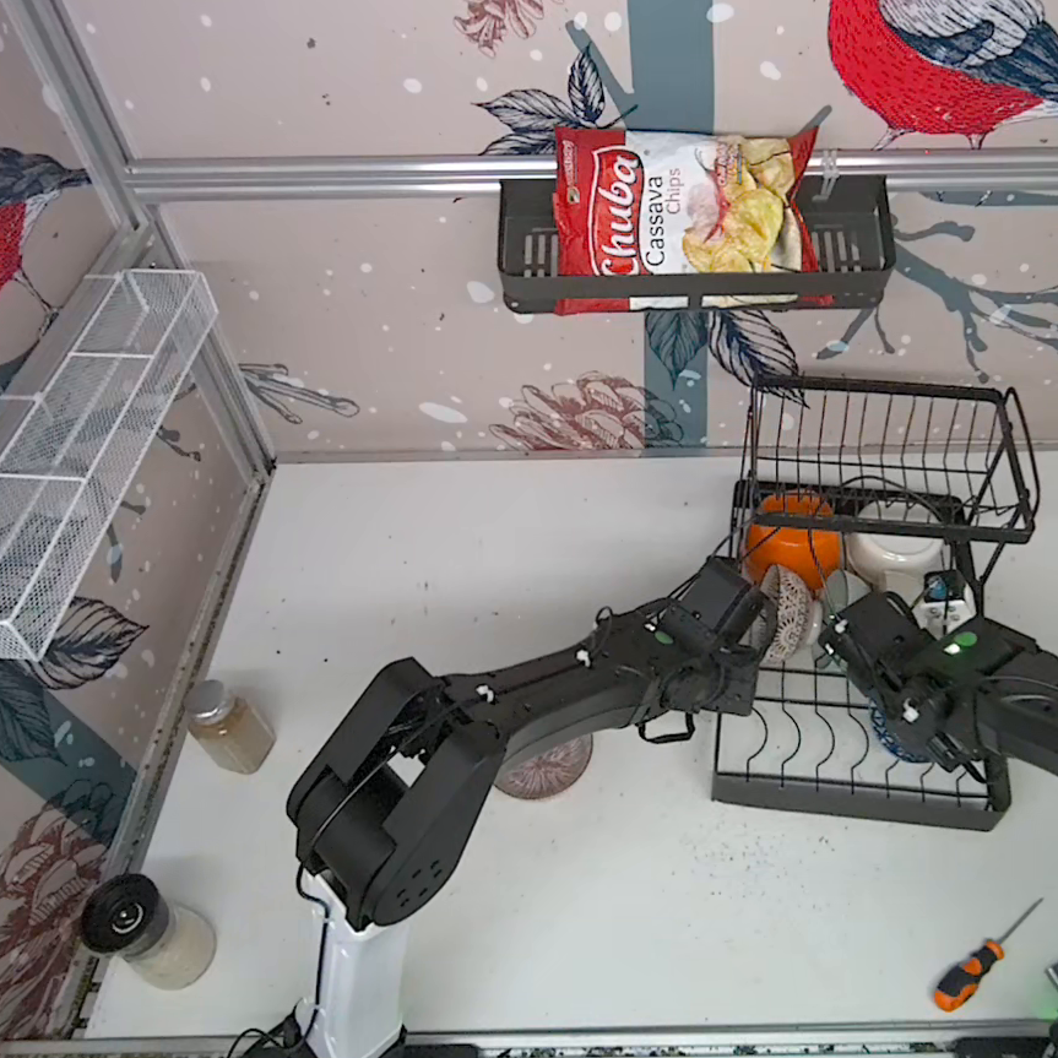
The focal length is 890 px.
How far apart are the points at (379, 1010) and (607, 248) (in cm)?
68.4
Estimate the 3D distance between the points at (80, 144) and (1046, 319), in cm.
110.4
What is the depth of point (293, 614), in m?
1.08
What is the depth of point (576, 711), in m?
0.59
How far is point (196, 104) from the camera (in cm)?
90.1
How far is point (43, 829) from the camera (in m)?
0.84
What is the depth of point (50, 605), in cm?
69.7
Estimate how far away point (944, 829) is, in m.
0.89
